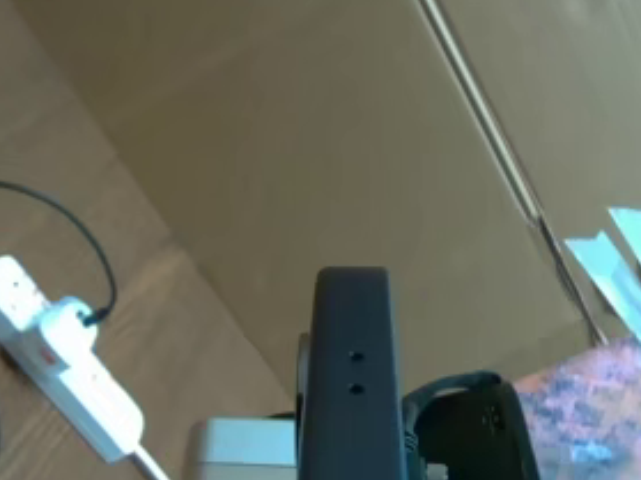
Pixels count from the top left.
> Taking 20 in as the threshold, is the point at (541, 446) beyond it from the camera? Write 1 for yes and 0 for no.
1
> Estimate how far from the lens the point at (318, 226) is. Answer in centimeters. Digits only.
101.3
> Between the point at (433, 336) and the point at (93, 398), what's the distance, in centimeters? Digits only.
52.8
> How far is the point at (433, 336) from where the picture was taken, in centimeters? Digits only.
105.2
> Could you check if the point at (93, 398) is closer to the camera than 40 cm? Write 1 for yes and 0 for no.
0
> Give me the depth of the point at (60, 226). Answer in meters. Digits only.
0.804
